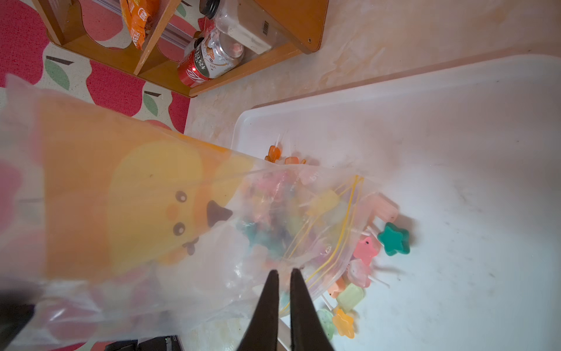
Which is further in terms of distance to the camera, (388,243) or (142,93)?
(142,93)

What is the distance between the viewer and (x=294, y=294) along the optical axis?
7.7 cm

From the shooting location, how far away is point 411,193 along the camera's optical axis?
16.1cm

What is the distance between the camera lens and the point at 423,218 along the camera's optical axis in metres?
0.153

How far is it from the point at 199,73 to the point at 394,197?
0.441m

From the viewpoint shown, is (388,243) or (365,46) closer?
(388,243)

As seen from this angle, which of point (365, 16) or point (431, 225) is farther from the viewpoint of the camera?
point (365, 16)

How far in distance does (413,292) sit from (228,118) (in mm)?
403

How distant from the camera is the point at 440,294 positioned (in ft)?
0.459

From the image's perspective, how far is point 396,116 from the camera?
178mm

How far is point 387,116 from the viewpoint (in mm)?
184

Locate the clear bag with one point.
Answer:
(136, 197)

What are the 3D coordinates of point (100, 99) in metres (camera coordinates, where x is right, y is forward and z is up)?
(-0.507, 0.548, 0.184)

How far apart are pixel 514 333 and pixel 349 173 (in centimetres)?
13.9

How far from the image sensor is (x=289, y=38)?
0.785ft

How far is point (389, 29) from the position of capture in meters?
0.199

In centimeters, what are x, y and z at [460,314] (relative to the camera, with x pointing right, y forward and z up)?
(12.0, 13.1, -9.0)

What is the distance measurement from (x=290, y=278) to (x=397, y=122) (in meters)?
0.159
